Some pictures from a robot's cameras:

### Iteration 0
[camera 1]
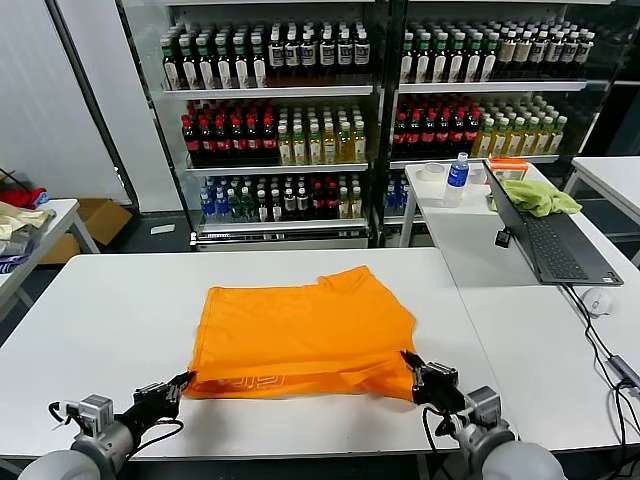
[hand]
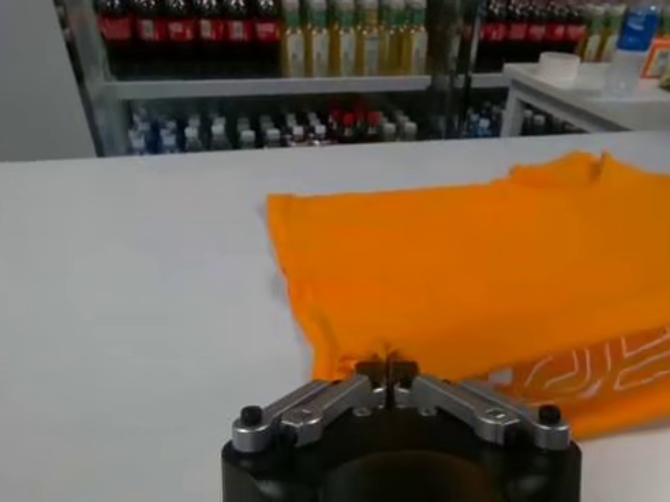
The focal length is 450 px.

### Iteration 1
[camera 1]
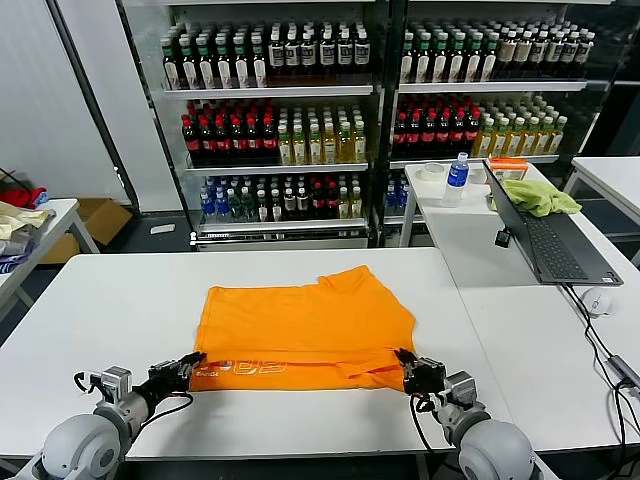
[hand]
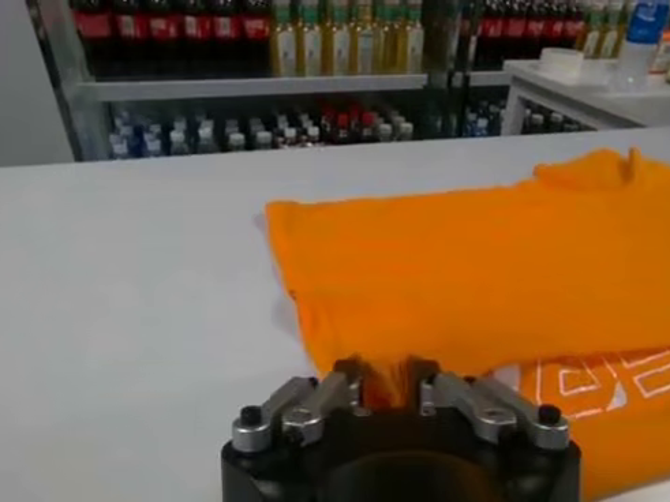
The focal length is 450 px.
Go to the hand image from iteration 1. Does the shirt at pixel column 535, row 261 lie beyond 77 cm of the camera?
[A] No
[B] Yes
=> A
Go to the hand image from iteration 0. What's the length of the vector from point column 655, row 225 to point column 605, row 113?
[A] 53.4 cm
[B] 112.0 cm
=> A
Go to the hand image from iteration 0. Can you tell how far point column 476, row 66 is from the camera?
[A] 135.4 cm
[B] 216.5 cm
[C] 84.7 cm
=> A
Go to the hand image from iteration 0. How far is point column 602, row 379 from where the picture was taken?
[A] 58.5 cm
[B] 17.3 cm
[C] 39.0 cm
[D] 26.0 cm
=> D
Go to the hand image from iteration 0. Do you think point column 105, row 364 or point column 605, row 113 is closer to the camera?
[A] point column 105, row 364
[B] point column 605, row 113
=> A
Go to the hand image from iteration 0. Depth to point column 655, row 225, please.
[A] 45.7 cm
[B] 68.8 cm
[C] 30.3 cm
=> A
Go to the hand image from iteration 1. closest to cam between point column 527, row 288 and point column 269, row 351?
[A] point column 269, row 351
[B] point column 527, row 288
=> A
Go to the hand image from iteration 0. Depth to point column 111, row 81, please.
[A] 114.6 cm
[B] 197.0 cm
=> A
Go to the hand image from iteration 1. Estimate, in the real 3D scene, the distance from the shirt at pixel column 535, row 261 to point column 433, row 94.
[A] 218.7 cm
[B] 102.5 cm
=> B
